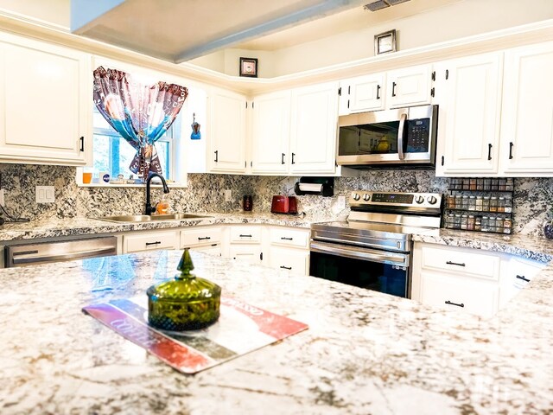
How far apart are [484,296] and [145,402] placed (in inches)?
95.9

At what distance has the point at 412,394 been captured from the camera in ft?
1.97

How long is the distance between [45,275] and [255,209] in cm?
325

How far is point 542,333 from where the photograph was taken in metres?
0.84

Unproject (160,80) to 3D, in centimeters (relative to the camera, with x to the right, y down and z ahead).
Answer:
(-106, -115, 362)

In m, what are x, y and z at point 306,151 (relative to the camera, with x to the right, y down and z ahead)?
(0.28, -0.52, 3.68)

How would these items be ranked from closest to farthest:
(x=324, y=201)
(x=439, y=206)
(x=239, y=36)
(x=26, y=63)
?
(x=239, y=36), (x=26, y=63), (x=439, y=206), (x=324, y=201)

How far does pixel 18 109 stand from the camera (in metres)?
2.55

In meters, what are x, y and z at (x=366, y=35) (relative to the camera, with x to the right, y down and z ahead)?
(0.82, -1.57, 3.64)

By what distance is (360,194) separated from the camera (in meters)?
3.58

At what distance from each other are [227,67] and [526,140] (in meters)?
2.94

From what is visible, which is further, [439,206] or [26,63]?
[439,206]

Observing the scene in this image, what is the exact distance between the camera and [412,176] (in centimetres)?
338

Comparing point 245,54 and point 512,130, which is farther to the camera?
point 245,54

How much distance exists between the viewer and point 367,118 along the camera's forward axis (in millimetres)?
3266

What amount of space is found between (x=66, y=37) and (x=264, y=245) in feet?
7.21

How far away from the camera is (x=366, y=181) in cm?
363

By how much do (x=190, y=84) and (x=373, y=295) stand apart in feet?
9.83

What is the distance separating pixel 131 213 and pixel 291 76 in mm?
1903

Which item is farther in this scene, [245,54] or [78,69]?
[245,54]

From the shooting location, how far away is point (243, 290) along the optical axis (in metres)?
1.17

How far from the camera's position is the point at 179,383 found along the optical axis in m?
0.62

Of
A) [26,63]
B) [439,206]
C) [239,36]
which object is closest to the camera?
[239,36]
